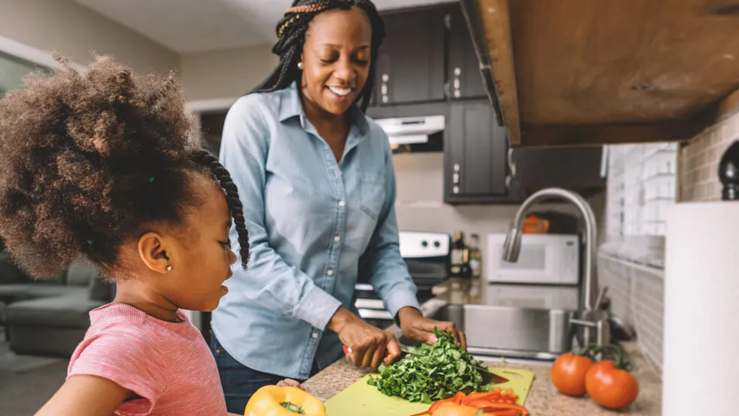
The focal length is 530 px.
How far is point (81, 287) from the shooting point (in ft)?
13.7

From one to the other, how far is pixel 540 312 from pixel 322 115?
123cm

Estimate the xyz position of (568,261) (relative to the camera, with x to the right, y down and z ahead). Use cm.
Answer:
(116, 31, 309)

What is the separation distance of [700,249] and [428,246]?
3055mm

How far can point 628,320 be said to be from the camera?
1875 mm

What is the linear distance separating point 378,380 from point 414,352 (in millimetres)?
92

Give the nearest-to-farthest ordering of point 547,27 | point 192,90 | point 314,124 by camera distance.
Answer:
point 547,27 < point 314,124 < point 192,90

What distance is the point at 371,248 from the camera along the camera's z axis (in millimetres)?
1361

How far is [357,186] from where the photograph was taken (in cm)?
123

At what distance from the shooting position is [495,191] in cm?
338

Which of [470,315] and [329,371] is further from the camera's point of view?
[470,315]

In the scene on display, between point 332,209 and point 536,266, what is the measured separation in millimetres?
2257

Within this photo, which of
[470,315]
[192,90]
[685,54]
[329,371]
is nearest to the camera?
[685,54]

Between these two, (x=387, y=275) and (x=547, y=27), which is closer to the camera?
(x=547, y=27)

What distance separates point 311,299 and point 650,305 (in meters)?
1.07

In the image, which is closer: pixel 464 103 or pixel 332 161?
pixel 332 161

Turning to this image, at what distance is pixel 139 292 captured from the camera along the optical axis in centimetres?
65

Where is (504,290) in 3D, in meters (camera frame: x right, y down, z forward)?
(0.72, 0.44, 2.86)

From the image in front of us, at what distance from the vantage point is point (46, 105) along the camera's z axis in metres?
0.56

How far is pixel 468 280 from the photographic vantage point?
3.45 m

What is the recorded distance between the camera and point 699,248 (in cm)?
50

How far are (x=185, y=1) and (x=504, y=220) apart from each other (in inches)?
101

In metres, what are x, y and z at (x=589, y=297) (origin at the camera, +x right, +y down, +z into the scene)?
(0.63, 0.25, 1.52)
